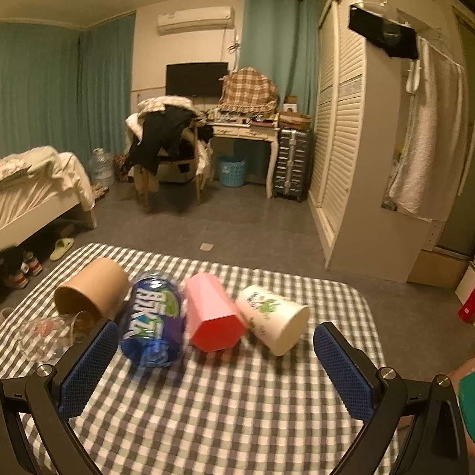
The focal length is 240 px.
Where should a text box go to avoid covering the blue cup at pixel (153, 321), left or right? Return JSON.

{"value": "right"}

If someone accidentally deleted half the image and the blue cup at pixel (153, 321) vanished, which half went, right or left? Return JSON.

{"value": "left"}

